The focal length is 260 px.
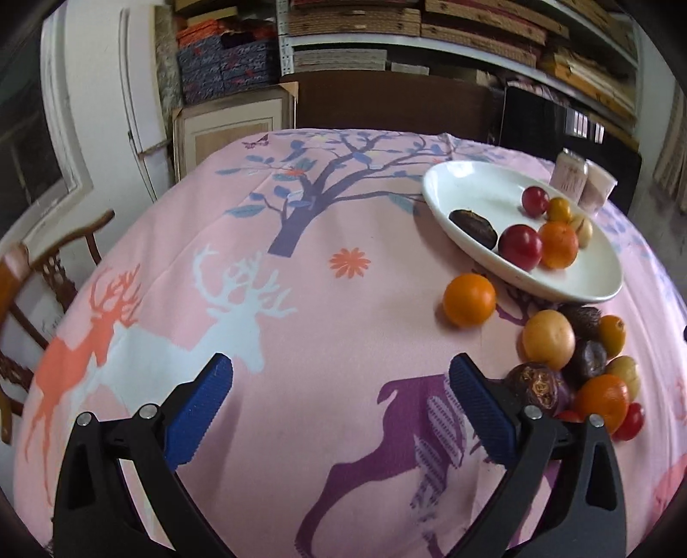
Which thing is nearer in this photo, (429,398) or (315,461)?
(315,461)

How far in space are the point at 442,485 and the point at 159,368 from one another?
0.183m

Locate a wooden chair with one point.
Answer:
[62, 285]

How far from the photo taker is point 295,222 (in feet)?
0.843

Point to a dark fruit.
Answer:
(472, 228)

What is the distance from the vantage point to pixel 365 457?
0.376 ft

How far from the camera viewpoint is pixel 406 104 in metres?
0.881

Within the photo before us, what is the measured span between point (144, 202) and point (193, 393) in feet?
4.446

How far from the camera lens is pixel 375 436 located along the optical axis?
12.3cm

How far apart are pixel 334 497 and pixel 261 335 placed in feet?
0.365

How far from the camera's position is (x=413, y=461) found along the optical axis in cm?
11.1

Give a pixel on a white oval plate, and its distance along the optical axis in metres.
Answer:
[472,189], 0.296 metres

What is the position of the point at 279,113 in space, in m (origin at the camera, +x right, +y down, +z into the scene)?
(-0.250, -0.712, 0.924)

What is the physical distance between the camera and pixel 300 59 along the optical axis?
0.837m

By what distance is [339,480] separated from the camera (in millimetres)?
106

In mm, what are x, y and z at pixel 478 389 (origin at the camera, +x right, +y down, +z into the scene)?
(51, 39, 82)

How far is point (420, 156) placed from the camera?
0.386 meters

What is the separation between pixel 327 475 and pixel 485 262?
0.177 m

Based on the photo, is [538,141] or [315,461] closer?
[315,461]

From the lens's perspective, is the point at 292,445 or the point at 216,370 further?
the point at 292,445
